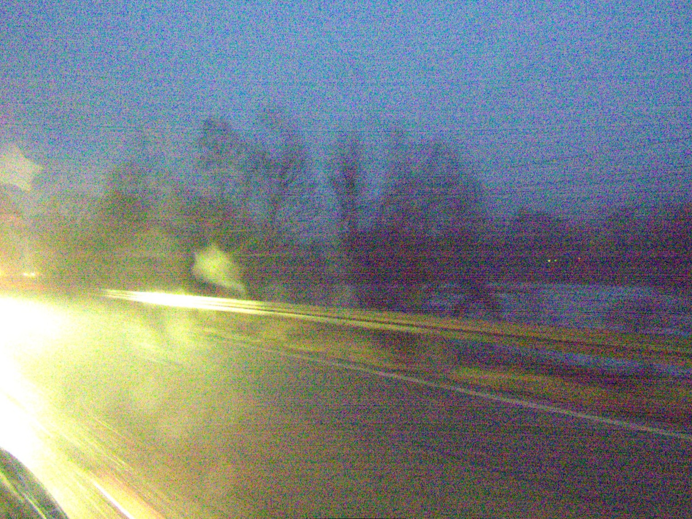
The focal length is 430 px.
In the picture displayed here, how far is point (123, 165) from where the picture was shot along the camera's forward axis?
78.4 m

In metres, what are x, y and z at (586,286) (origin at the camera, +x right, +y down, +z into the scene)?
(11.14, 1.21, 19.60)

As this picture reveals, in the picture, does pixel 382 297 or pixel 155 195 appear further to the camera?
pixel 155 195

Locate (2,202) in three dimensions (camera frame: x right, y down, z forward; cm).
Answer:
(-6302, -1019, 8157)

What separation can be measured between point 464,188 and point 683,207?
14408 millimetres

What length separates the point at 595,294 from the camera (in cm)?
1995

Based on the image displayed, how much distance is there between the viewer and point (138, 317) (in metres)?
13.6

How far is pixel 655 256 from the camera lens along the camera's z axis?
97.8 feet

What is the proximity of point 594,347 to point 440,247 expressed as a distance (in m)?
28.9

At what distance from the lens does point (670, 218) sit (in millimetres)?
28021

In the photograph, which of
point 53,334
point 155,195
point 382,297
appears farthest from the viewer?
point 155,195

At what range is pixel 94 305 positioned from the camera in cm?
1657

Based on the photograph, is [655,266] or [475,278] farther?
[475,278]

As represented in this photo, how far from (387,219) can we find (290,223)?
13681 millimetres

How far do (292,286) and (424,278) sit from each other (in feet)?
144

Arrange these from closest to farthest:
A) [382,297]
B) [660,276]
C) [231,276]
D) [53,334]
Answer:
[53,334], [660,276], [382,297], [231,276]

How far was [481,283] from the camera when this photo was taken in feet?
135

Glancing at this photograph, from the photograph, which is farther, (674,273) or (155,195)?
(155,195)

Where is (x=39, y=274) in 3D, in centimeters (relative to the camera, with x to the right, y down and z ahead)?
(-4088, 190, 5907)

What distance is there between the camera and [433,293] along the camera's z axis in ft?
119

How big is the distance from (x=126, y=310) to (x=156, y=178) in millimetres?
72398

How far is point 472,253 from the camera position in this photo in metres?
33.1

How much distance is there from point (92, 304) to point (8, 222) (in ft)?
261
